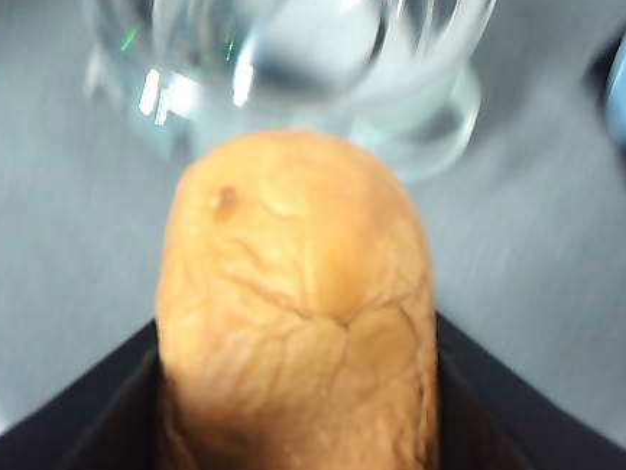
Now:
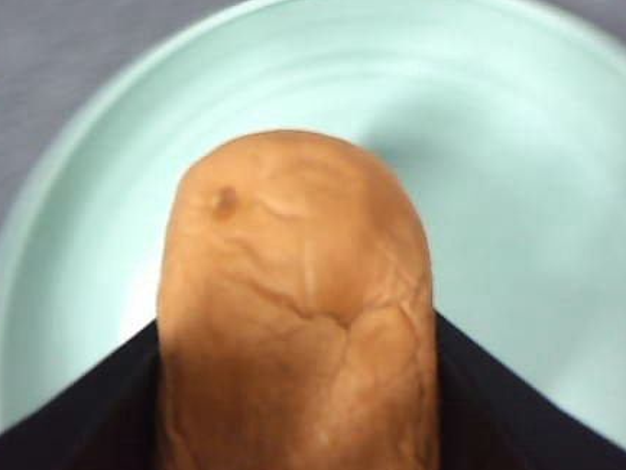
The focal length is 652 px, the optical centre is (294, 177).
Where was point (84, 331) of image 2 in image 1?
hidden
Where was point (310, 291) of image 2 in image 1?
moved
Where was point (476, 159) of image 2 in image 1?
hidden
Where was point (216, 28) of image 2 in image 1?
hidden
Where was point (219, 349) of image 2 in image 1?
moved
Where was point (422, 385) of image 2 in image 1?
moved
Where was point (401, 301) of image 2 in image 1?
moved
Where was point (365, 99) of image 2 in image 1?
hidden
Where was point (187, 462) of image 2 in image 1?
moved
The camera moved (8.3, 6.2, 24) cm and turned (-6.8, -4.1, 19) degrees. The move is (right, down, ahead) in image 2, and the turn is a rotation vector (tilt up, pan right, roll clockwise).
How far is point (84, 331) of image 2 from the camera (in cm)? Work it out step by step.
Match in image 1: hidden, so can't triangulate
Depth ≈ 19.0 cm
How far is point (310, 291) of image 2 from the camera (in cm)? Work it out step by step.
Match in image 1: it moved, so can't triangulate
Depth ≈ 9.9 cm
